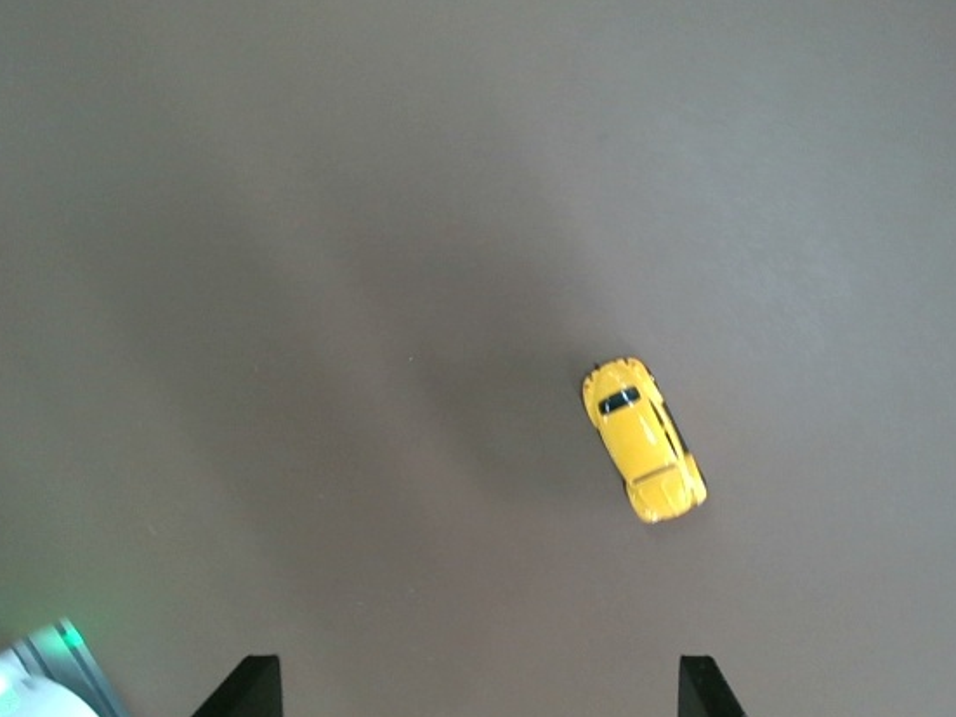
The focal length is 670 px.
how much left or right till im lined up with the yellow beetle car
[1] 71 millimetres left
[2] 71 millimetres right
2

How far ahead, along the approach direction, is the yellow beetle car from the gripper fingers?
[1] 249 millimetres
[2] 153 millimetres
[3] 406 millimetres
1

